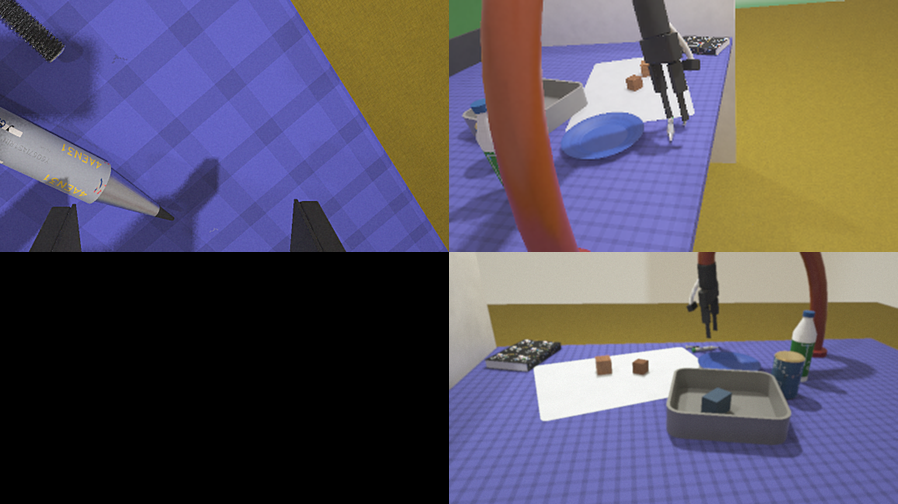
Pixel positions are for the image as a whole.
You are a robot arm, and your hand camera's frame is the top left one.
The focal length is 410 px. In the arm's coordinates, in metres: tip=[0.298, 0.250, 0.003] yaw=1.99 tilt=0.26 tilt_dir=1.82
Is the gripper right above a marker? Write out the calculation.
Marker: at (30, 149)
Where the gripper would land: (147, 136)
Gap right in the image ≈ -0.038 m
Gap up in the image ≈ 0.008 m (measured in the arm's xy plane; from this camera angle, the point appears below the landing spot)
Image right, in the arm's axes = (cos(yaw), sin(yaw)) = (cos(1.99), sin(1.99)) = (-0.407, 0.913)
Image up, in the arm's axes = (-sin(yaw), cos(yaw)) = (-0.913, -0.407)
Move = gap right · image right + gap up · image up = -0.038 · (-0.407, 0.913) + 0.008 · (-0.913, -0.407) = (0.008, -0.038) m
Target = tip + move = (0.298, 0.250) + (0.008, -0.038) = (0.306, 0.212) m
Distance to move = √(0.008² + (-0.038)²) = 0.039 m
Lined up (within 0.02 m)? 0.039 ≥ 0.02, so no
